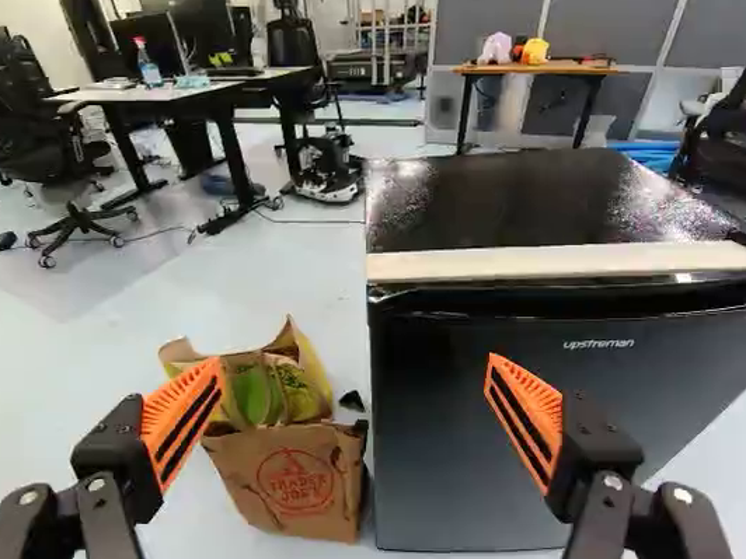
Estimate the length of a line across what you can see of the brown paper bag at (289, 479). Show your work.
Real size: about 32.5 cm
Edge pixels: (220, 476), (362, 483)
Apparent size = sqrt((362 - 220)^2 + (483 - 476)^2) = 142 px
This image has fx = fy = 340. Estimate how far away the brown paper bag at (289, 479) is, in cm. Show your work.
Depth = focal length * real size / apparent size = 340 * 32.5 / 142 = 77.8 cm
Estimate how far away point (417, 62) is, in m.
5.200
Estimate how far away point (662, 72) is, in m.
2.291
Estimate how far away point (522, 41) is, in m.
2.523
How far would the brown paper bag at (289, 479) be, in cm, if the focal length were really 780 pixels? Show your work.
Depth = focal length * real size / apparent size = 780 * 32.5 / 142 = 178.5 cm
